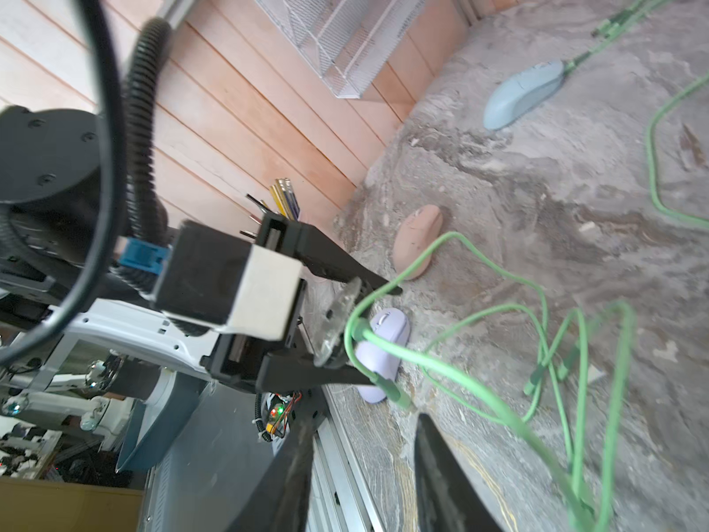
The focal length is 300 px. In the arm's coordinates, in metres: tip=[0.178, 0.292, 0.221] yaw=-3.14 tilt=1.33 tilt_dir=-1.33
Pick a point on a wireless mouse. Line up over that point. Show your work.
Wireless mouse: at (419, 229)
Where the gripper would land: (573, 507)
Offset right in the picture ~ -0.061 m
Offset up in the picture ~ 0.285 m
Picture right, in the arm's axes = (cos(yaw), sin(yaw)) = (cos(-3.14), sin(-3.14)) = (-1.000, -0.002)
Picture up, in the arm's axes = (-sin(yaw), cos(yaw)) = (0.002, -1.000)
Move = offset right * picture right + offset up * picture up = -0.061 * (-1.000, -0.002) + 0.285 * (0.002, -1.000) = (0.062, -0.285) m
Target = tip + move = (0.178, 0.292) + (0.062, -0.285) = (0.240, 0.007) m
Length of the move = sqrt(0.062**2 + (-0.285)**2) = 0.292 m
Lined up before moving (within 0.02 m)? 0.292 >= 0.02, so no
